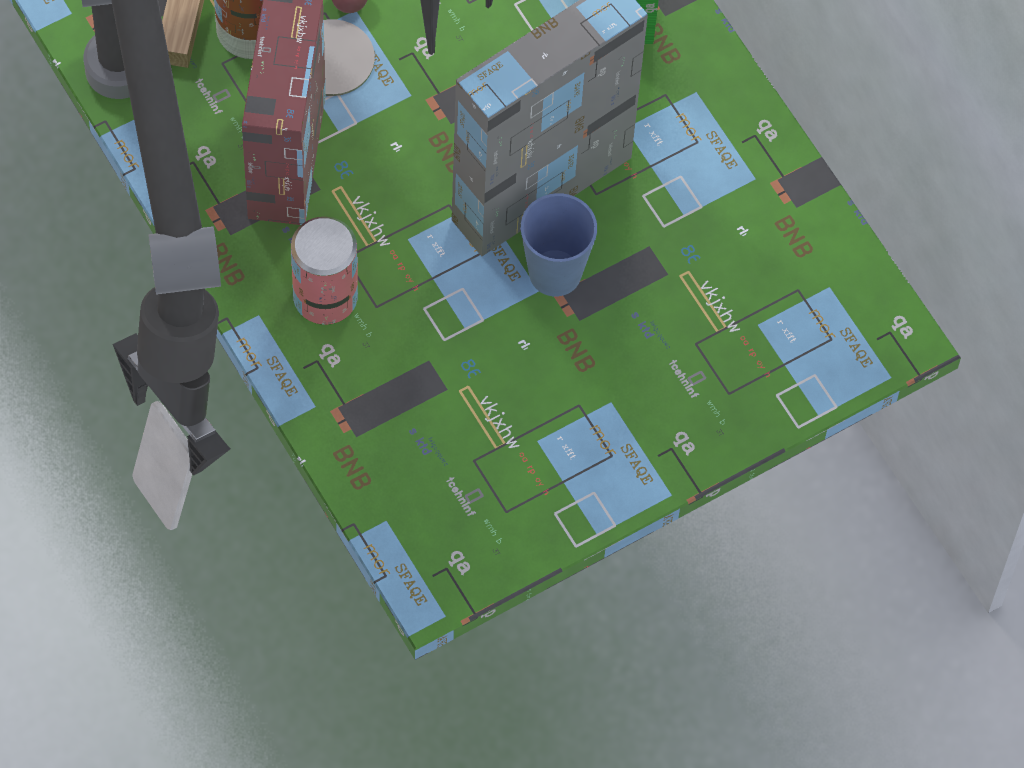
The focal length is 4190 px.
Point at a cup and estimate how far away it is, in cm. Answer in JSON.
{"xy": [557, 242], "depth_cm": 431.2}
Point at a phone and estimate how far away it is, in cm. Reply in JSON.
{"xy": [163, 465], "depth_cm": 400.6}
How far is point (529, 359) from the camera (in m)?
4.276
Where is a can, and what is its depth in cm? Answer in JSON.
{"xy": [324, 270], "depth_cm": 417.6}
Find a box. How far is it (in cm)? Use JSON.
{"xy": [284, 110], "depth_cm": 415.6}
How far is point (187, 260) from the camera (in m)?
3.749
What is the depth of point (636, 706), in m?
5.079
